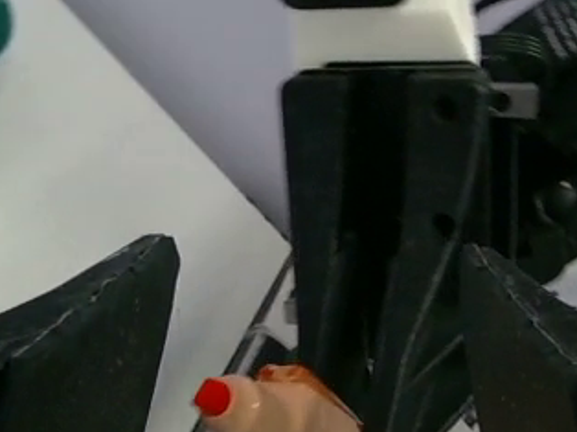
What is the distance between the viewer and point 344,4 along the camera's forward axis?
0.220 metres

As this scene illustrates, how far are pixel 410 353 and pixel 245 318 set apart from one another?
21.09 inches

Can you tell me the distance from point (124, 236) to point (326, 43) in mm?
461

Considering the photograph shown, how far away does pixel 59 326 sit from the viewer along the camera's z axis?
0.326 feet

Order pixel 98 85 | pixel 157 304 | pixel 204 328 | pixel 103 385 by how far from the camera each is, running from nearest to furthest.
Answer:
pixel 103 385, pixel 157 304, pixel 204 328, pixel 98 85

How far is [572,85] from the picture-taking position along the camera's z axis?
273 millimetres

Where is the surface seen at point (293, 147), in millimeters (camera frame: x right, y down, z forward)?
(2, -21, 218)

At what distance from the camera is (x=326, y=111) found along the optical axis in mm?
214

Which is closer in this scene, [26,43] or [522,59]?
[522,59]

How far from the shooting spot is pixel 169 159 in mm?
756

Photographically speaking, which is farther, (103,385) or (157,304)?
(157,304)

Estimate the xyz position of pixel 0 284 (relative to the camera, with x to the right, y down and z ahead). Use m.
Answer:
(-0.210, 0.049, 0.546)

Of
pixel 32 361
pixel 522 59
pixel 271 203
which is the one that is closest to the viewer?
pixel 32 361

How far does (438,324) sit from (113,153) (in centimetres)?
54.9

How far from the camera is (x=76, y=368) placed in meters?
0.104

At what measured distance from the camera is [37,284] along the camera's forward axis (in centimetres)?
56.9

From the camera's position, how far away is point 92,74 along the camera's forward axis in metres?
0.735

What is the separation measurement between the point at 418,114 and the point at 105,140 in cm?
54.2

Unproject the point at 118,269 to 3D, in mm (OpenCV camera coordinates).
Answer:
(-29, 9, 126)

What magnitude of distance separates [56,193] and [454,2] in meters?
0.481

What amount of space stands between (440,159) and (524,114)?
3.5 centimetres

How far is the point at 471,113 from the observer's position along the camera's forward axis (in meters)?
0.198

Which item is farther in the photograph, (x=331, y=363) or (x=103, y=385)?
(x=331, y=363)
